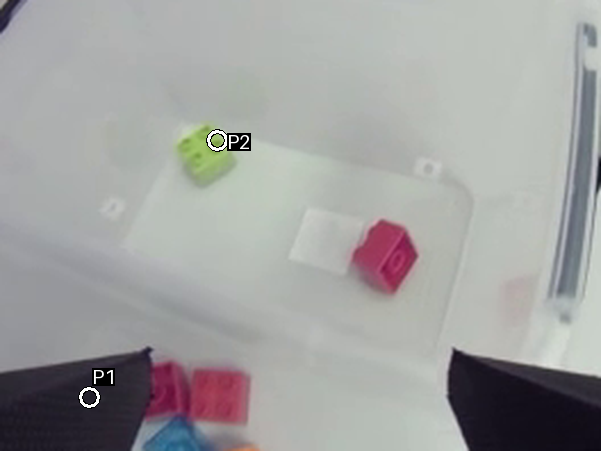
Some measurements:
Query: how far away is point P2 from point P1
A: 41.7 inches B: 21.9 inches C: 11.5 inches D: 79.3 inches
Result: C
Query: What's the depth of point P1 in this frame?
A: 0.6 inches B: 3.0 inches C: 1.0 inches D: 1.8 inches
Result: B
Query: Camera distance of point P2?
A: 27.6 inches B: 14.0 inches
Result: B
